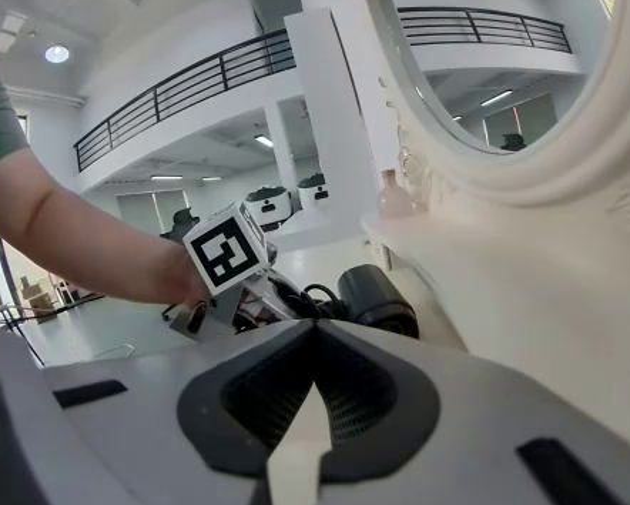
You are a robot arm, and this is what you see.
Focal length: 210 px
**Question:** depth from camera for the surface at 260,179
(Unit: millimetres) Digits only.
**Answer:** 5079

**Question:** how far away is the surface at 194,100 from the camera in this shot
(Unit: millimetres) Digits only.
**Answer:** 2901

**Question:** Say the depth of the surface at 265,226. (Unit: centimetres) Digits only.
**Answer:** 250.9

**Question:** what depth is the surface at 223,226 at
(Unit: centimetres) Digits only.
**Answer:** 19.7

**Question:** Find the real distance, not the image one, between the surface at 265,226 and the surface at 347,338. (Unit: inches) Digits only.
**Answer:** 99.0

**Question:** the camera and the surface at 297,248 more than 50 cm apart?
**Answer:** yes

